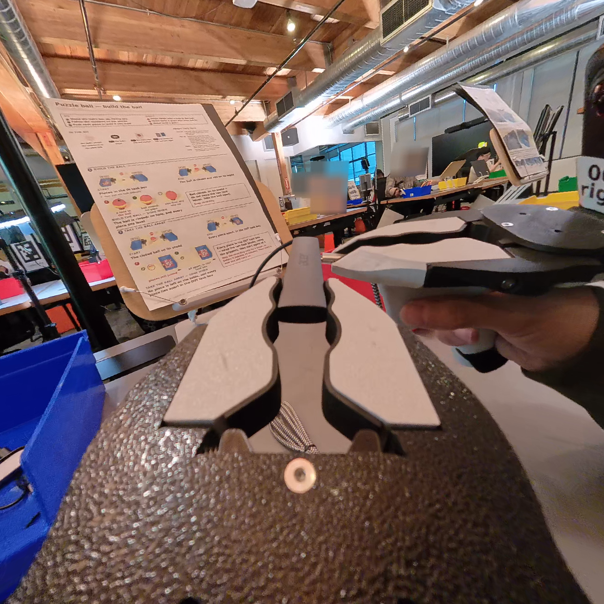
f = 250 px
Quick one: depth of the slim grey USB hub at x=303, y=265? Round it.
Estimated at 14 cm.
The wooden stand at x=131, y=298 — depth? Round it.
The camera is 41 cm from the wooden stand at x=131, y=298.
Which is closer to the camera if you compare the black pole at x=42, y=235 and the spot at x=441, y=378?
The spot at x=441, y=378, by the look of it.
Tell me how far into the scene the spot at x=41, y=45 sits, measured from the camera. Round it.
Approximately 336 cm.
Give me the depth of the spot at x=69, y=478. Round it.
Looks like 21 cm.
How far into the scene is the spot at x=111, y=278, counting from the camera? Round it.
Roughly 147 cm.
